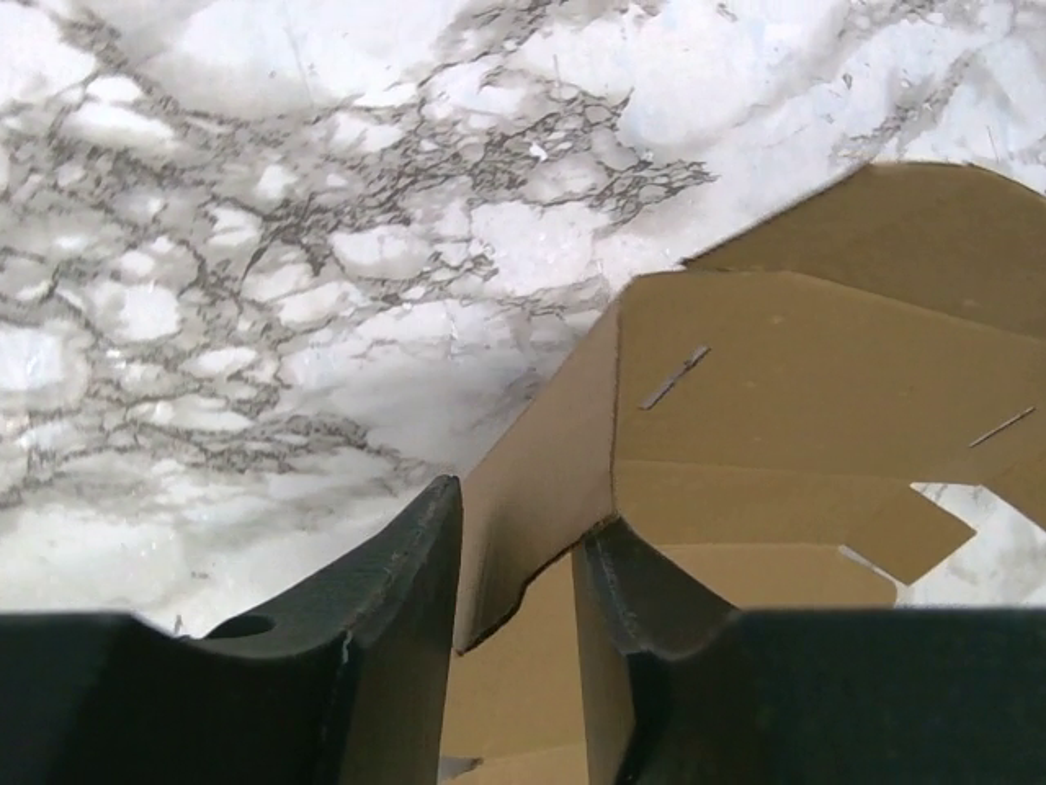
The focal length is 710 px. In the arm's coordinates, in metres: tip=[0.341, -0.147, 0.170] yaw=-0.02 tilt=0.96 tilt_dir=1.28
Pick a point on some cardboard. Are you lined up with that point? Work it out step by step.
Cardboard: pixel (896, 342)
Spot straight below the gripper: (514, 490)
Offset right in the picture: about 0.115 m
Offset up in the picture: about 0.036 m
Picture right, in the arm's axes = (cos(yaw), sin(yaw)) = (cos(-0.02), sin(-0.02)) = (1.000, -0.020)
Picture up, in the arm's axes = (-sin(yaw), cos(yaw)) = (0.020, 1.000)
Move = offset right * picture right + offset up * picture up = 0.115 * (1.000, -0.020) + 0.036 * (0.020, 1.000) = (0.116, 0.034) m
New position = tip + move = (0.341, -0.147) + (0.116, 0.034) = (0.457, -0.113) m
Length of the move = sqrt(0.116^2 + 0.034^2) = 0.121 m
Lined up (within 0.02 m)? 0.121 >= 0.02, so no
